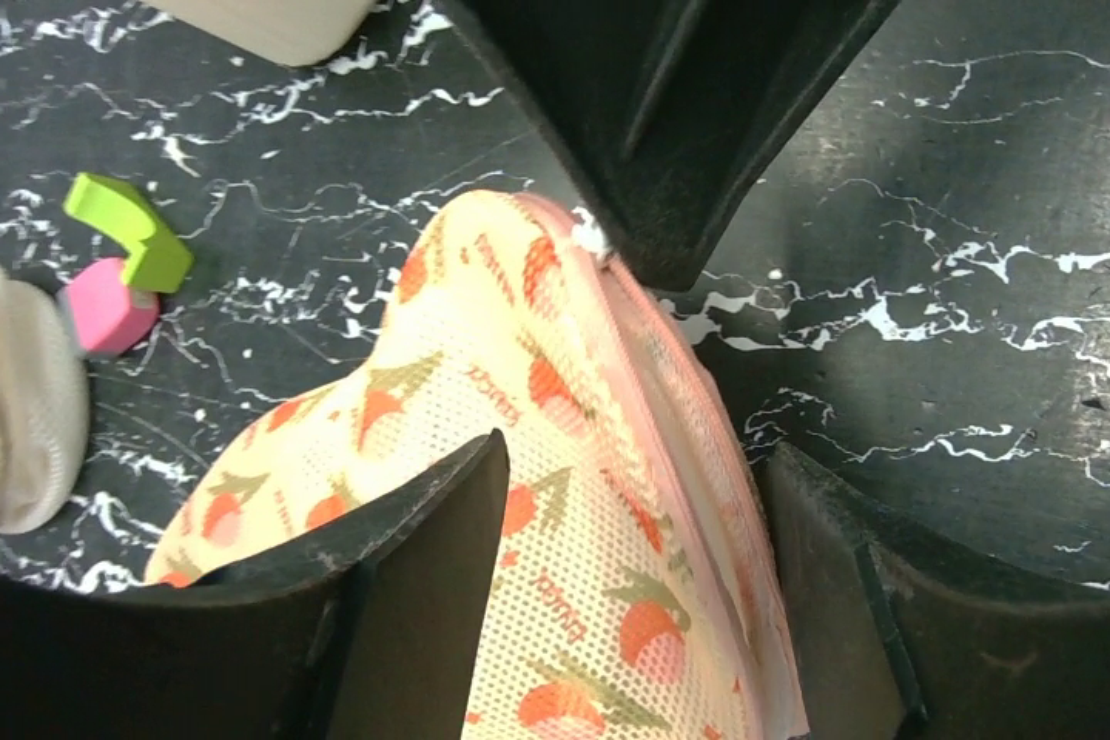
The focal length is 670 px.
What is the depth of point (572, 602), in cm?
18.6
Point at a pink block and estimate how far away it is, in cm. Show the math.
Location: (111, 312)
Opposite edges: (78, 274), (135, 343)
Span in pixels = sqrt((135 - 78)^2 + (343 - 274)^2) = 89 px
Real span: about 4.7 cm
Distance = focal length * real span / span in pixels = 670 * 4.7 / 89 = 35.4 cm
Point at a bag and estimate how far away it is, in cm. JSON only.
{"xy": [632, 651], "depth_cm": 17.8}
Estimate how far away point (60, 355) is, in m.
0.382
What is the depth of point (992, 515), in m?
0.209
